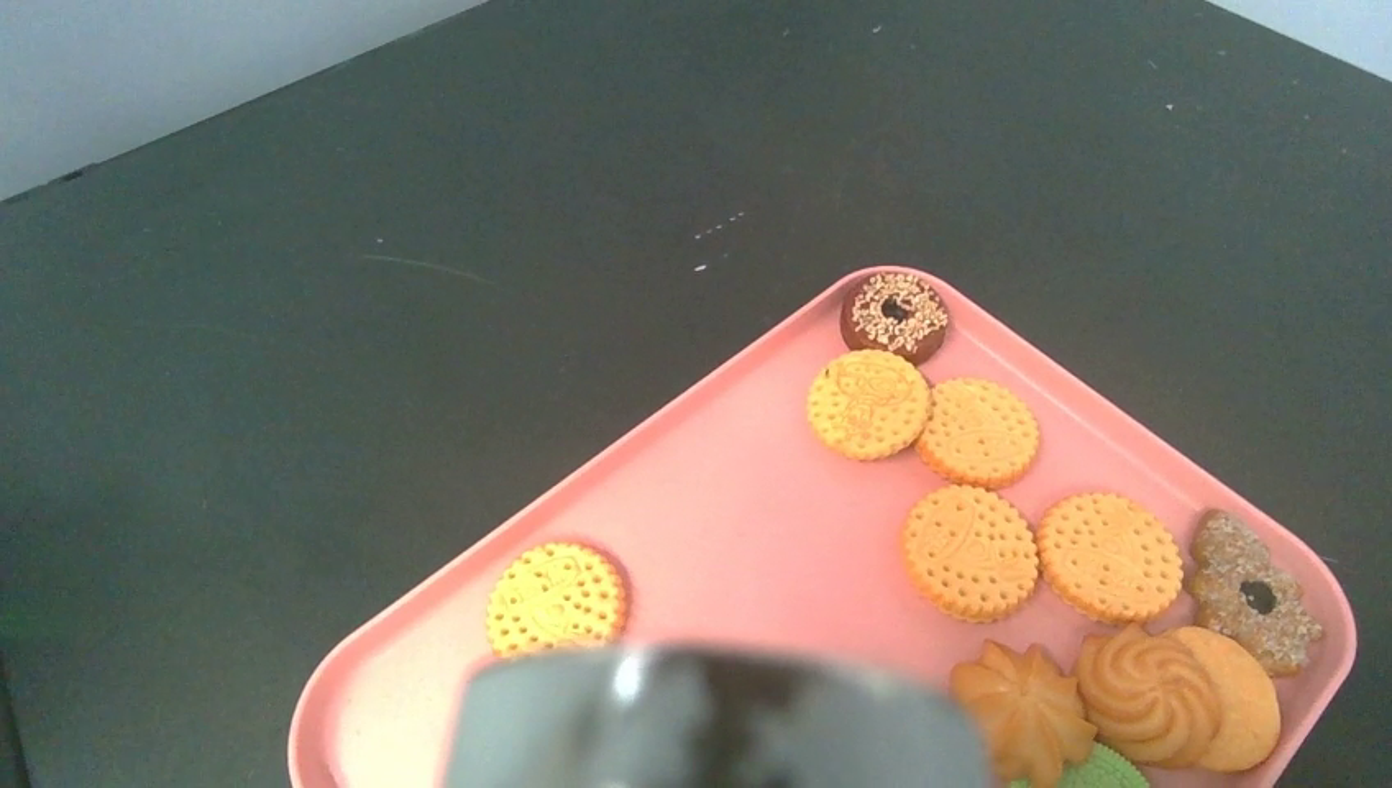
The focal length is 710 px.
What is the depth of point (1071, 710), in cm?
21.8
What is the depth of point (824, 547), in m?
0.261
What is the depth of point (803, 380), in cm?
30.0
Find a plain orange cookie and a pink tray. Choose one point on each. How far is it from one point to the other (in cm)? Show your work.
Plain orange cookie: pixel (558, 600), depth ≈ 24.3 cm
Pink tray: pixel (746, 524), depth ≈ 26.7 cm
Difference across the image ≈ 6.9 cm
Depth difference = 26.7 - 24.3 = 2.4 cm
Distance = √(difference across the image² + depth difference²) = √(6.9² + 2.4²) = 7.3 cm
